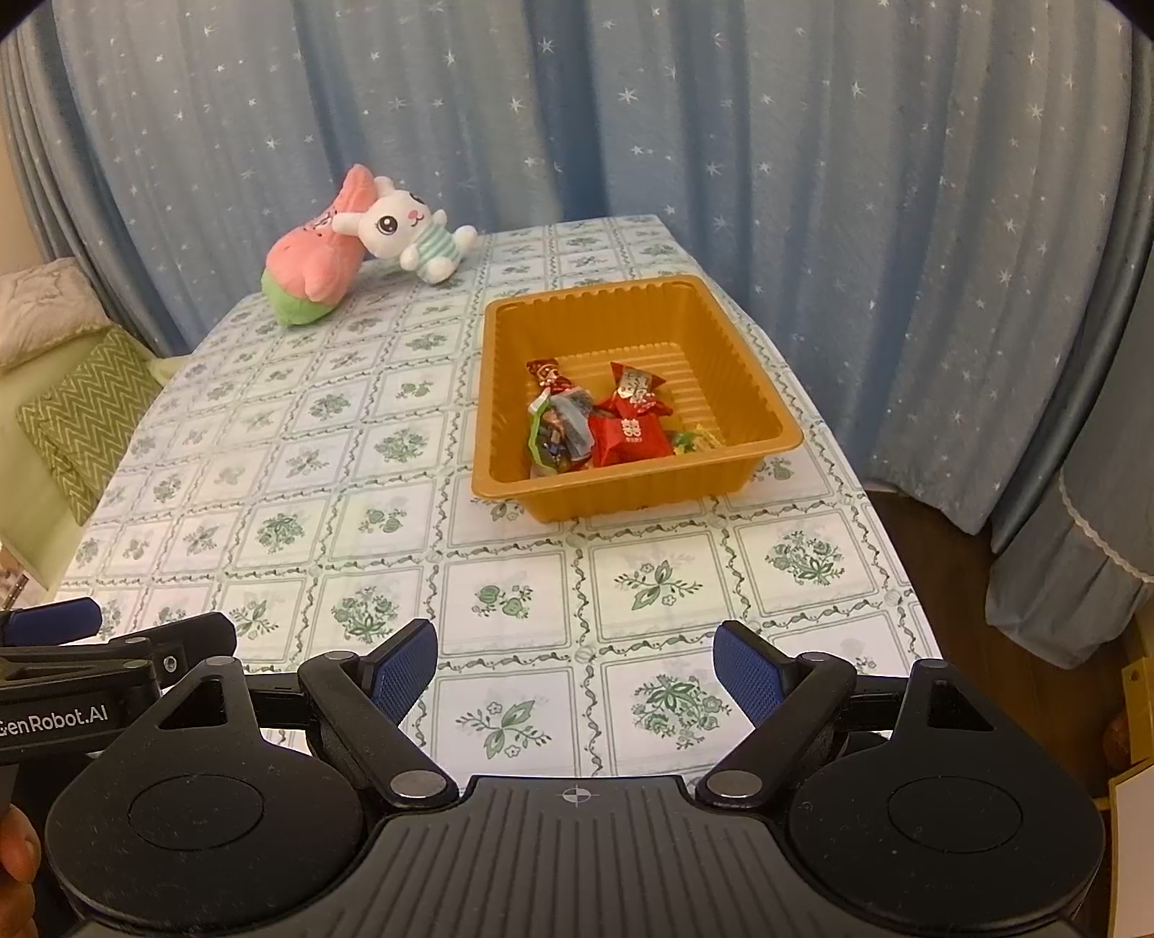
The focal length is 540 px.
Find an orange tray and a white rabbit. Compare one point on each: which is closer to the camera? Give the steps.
Orange tray: at (667, 327), depth ≈ 52.4 cm
White rabbit: at (398, 226), depth ≈ 63.9 cm
Comparison: 52.4 < 63.9
Closer: orange tray
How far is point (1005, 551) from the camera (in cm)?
102.8
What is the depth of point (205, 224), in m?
0.957
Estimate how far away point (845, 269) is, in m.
0.826
